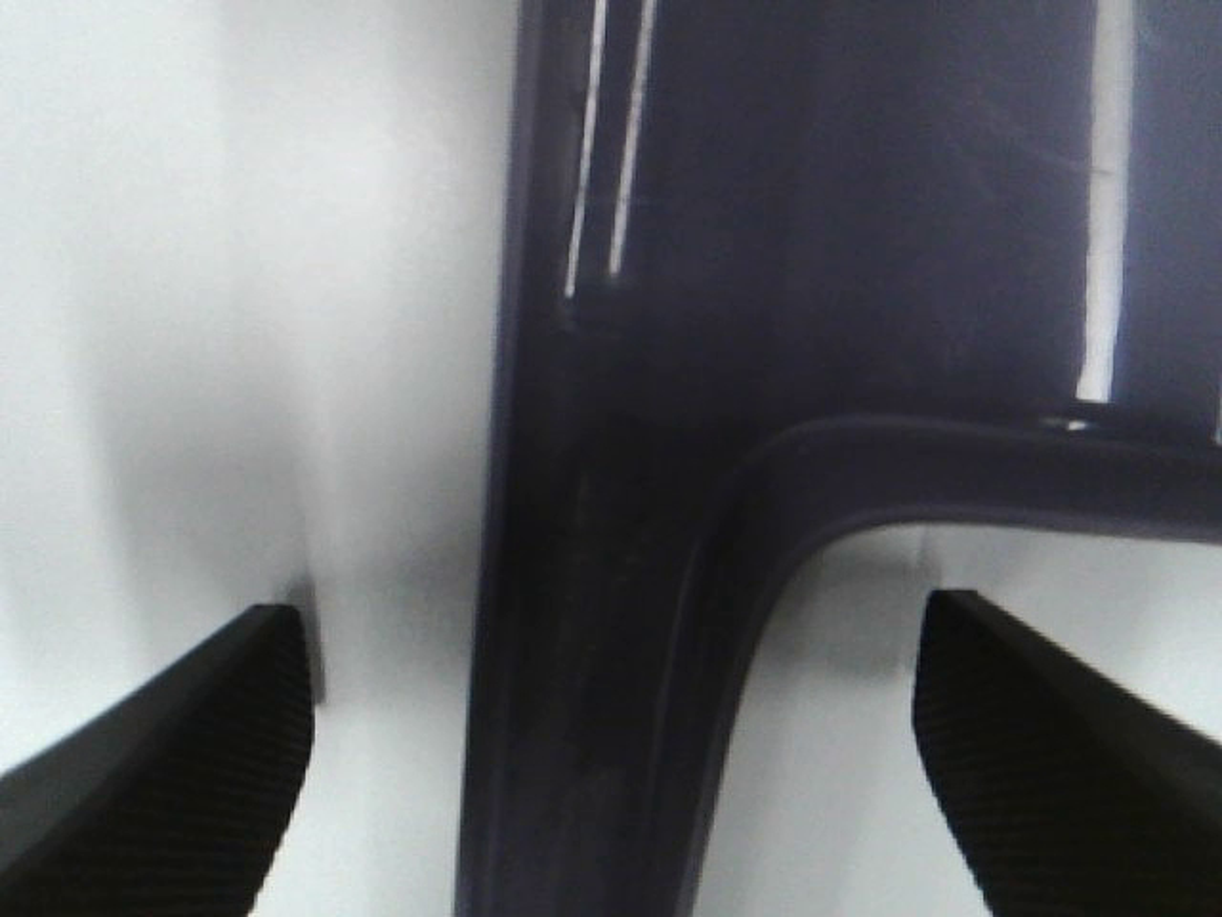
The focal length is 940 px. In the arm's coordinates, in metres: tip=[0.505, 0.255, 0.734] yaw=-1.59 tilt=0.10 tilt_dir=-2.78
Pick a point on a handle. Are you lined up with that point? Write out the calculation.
Handle: at (594, 669)
Going straight down, the gripper lands at: (606, 658)
Gap right in the picture ~ -0.001 m
Gap up in the picture ~ -0.002 m
Picture right, in the arm's axes = (cos(yaw), sin(yaw)) = (cos(-1.59), sin(-1.59)) = (-0.019, -1.000)
Picture up, in the arm's axes = (-sin(yaw), cos(yaw)) = (1.000, -0.019)
Move = gap right * picture right + gap up * picture up = -0.001 * (-0.019, -1.000) + (-0.002) * (1.000, -0.019) = (-0.002, 0.001) m
Goal = tip + move = (0.505, 0.255) + (-0.002, 0.001) = (0.503, 0.256) m
Distance to move = sqrt((-0.002)**2 + 0.001**2) = 0.002 m
Lined up (within 0.02 m)? 0.002 < 0.02, so yes
